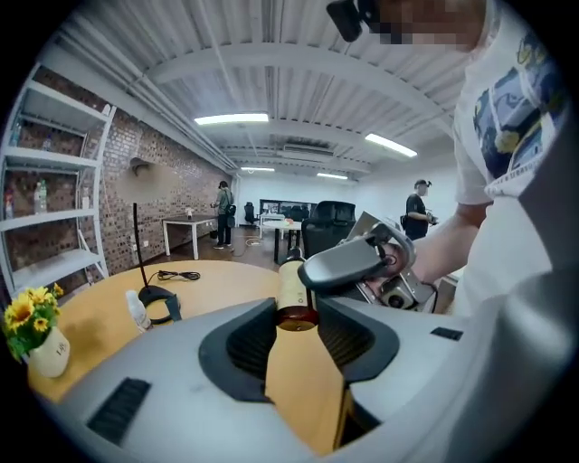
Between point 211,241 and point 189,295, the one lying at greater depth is point 211,241.
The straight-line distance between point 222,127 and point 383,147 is 396 cm.
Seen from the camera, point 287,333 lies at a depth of 32 cm.
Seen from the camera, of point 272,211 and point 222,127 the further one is point 272,211.
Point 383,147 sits 279 cm from the camera.
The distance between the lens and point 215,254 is 268 cm.
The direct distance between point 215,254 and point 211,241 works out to 99 cm.
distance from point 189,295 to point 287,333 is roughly 38 cm
